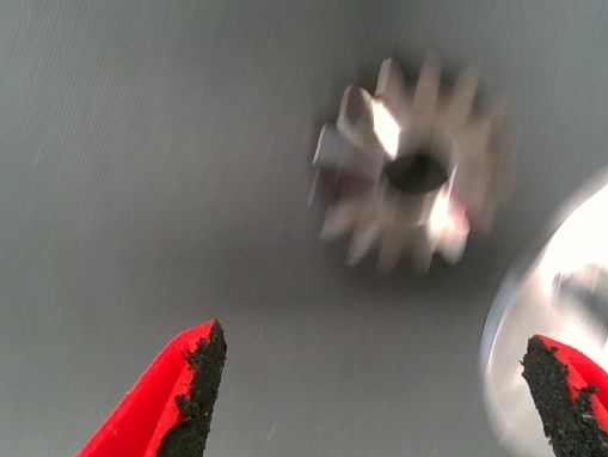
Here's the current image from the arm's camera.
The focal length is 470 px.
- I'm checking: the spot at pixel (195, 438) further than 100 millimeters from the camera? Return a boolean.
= False
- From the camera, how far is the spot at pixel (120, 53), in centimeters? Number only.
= 10.0
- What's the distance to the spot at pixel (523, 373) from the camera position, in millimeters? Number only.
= 97
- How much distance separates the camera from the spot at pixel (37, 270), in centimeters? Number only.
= 12.3
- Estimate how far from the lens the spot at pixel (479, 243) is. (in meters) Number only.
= 0.125
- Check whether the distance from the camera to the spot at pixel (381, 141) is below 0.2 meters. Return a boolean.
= True
